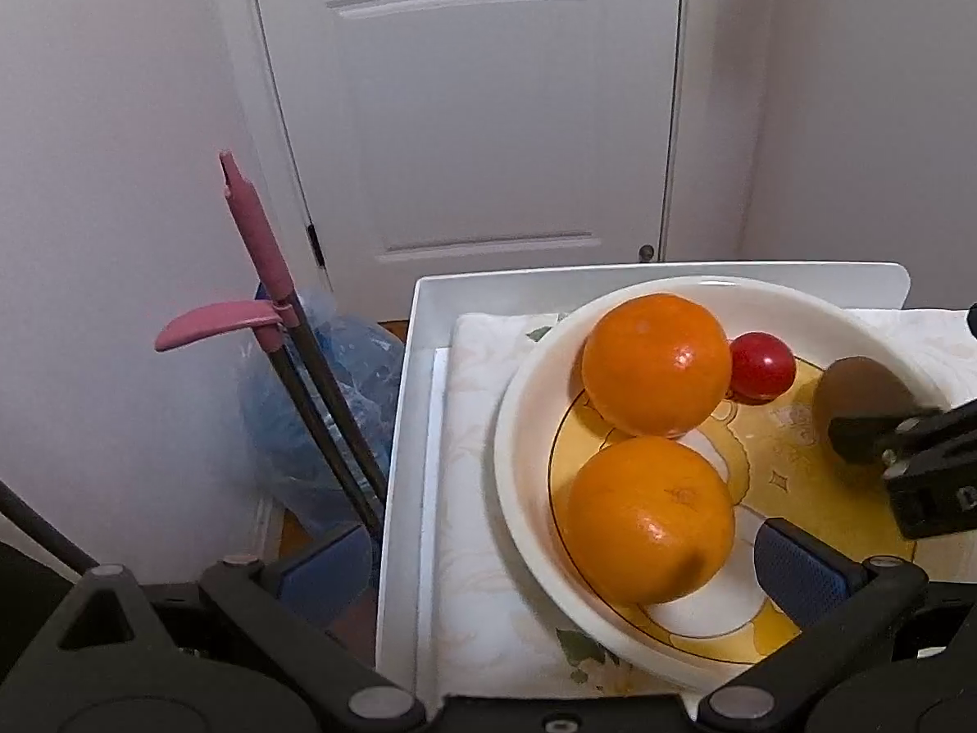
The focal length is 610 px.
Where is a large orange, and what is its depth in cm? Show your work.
Location: (654, 365)
Edges: (581, 365), (730, 365)
Size in pixels = 730 - 581 = 149 px
True size ~ 6.1 cm
Depth = focal length * true size / size in pixels = 610 * 6.1 / 149 = 25.0 cm
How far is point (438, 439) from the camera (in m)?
0.25
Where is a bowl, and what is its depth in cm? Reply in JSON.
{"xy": [700, 639], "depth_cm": 20.1}
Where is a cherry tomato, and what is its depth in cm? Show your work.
Location: (764, 365)
Edges: (763, 332), (764, 401)
Size in pixels = sqrt((764 - 763)**2 + (401 - 332)**2) = 69 px
True size ~ 3.1 cm
Depth = focal length * true size / size in pixels = 610 * 3.1 / 69 = 27.4 cm
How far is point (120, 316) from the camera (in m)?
0.63
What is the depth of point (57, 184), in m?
0.48
